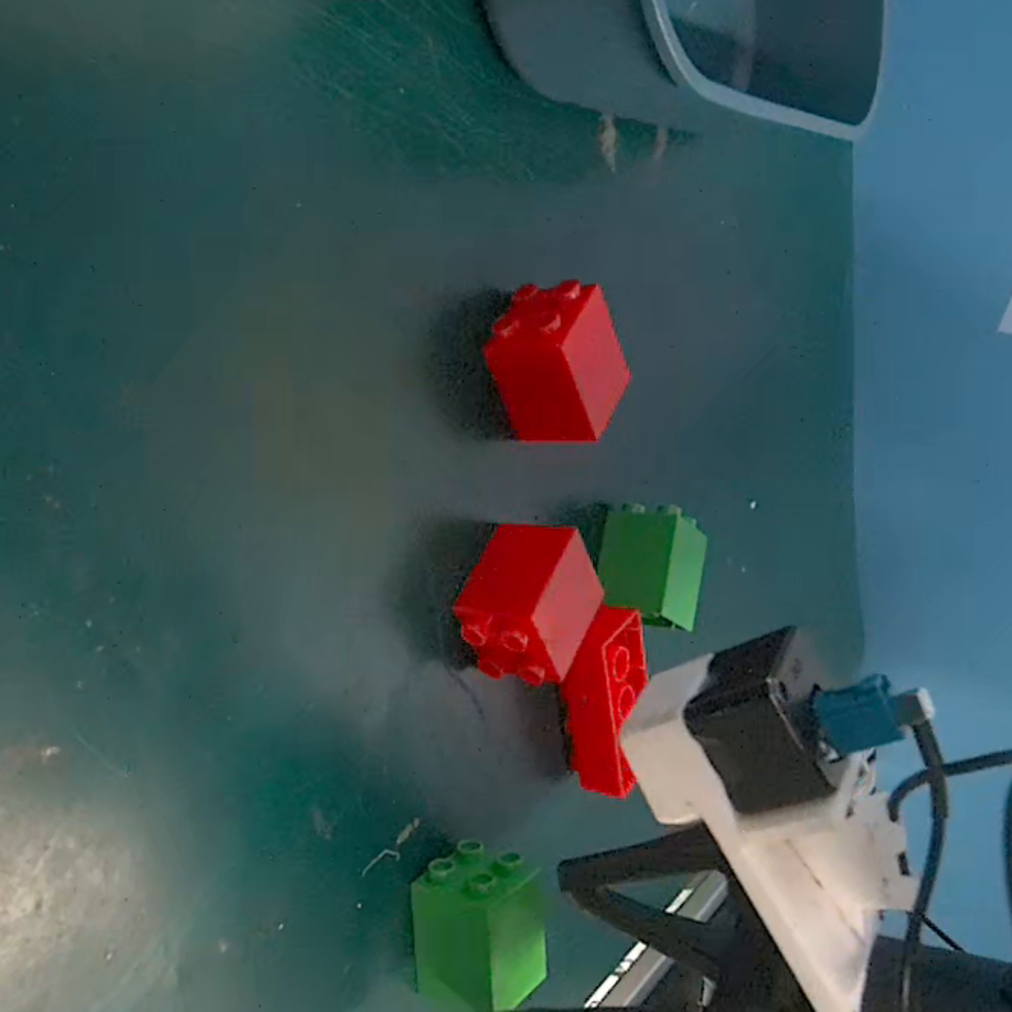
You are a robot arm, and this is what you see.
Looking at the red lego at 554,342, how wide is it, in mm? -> 43 mm
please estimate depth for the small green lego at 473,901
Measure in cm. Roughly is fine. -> 32 cm
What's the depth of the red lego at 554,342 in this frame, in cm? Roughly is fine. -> 33 cm
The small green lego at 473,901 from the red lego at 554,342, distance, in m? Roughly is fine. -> 0.17 m
